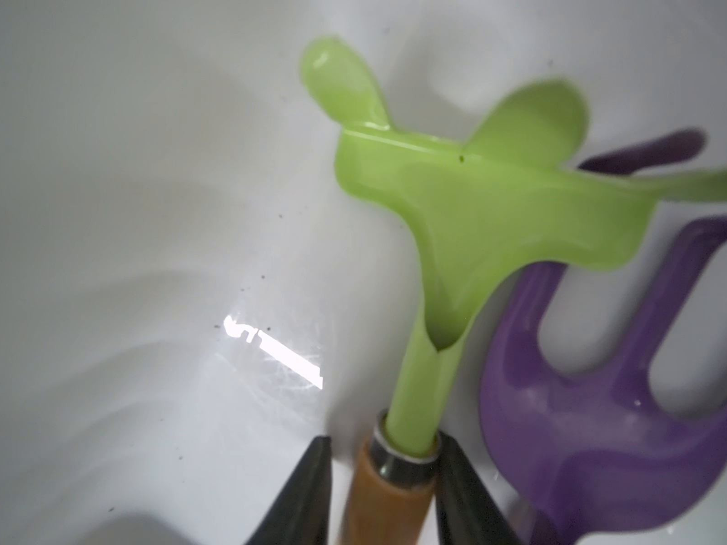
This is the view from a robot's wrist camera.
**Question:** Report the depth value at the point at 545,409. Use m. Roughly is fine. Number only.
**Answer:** 0.08

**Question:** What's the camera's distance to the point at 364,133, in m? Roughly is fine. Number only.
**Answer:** 0.07

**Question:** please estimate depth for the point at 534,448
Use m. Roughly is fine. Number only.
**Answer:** 0.08

